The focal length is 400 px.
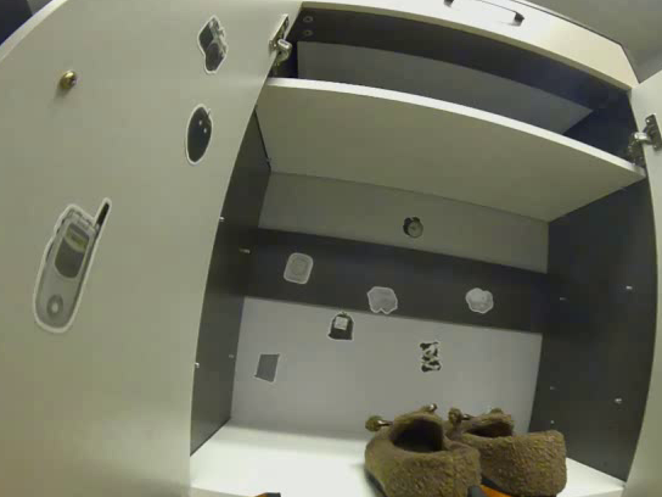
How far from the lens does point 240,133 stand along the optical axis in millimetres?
362

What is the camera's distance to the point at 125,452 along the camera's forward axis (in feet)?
0.567

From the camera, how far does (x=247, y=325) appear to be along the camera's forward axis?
586mm

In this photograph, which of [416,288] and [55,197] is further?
[416,288]

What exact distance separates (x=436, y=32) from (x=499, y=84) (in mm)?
158

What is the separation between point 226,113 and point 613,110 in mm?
588

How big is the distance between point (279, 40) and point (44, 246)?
39.8 cm

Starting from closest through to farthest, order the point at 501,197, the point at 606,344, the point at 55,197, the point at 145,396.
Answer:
the point at 55,197 < the point at 145,396 < the point at 606,344 < the point at 501,197

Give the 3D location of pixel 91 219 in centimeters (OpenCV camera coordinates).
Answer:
(-10.6, -2.0, 15.0)

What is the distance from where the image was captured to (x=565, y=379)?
0.507 m

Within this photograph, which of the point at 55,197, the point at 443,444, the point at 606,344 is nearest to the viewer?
the point at 55,197

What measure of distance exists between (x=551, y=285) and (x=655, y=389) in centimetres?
31.6

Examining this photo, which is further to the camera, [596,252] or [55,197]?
[596,252]

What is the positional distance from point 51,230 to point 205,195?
0.184m

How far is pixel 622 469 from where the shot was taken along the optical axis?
31.6cm

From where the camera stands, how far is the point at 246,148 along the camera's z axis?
470 millimetres

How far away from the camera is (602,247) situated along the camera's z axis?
492 mm

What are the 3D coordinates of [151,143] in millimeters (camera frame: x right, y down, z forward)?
(-99, -70, 194)

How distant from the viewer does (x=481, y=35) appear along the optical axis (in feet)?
1.498

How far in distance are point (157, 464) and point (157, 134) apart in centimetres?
24.2

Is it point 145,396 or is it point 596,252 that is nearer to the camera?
point 145,396

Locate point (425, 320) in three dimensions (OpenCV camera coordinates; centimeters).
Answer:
(15.1, 13.0, 60.0)

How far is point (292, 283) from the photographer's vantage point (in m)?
0.605
